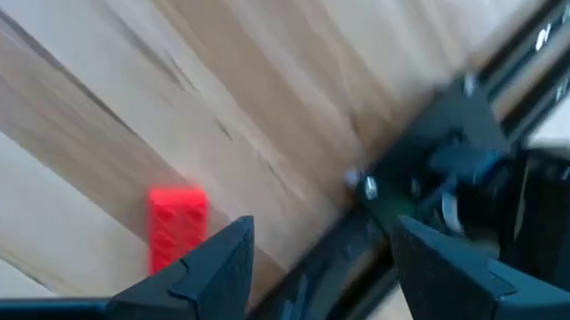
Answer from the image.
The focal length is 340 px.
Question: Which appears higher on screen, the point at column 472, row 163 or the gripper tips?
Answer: the point at column 472, row 163

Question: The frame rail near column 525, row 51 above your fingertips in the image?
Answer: yes

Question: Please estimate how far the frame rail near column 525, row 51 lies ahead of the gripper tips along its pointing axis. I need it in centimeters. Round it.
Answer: 20 centimeters

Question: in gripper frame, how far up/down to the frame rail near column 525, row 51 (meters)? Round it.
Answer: up 0.05 meters

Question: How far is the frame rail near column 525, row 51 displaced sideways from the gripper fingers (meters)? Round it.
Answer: right 0.18 meters

